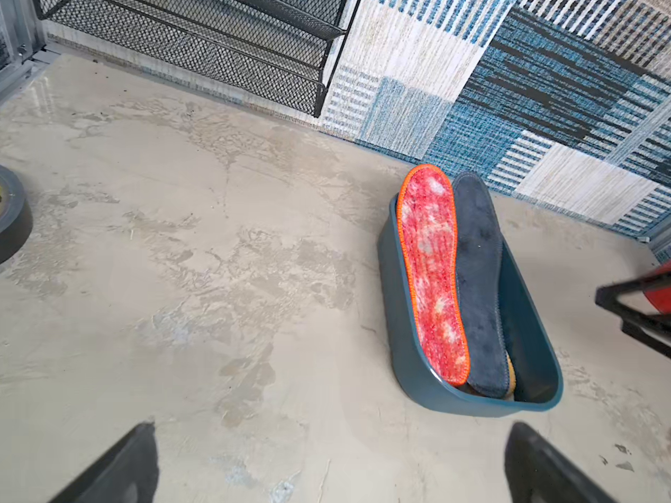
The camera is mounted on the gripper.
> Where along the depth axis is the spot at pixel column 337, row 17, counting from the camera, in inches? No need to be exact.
18 inches
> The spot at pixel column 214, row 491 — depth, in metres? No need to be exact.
0.25 metres
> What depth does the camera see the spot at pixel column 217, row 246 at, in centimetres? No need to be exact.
37 centimetres
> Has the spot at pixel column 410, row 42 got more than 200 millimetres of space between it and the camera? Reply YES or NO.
YES
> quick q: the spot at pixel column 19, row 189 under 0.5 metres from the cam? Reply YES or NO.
YES
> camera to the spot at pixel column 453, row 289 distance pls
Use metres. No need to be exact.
0.38 metres
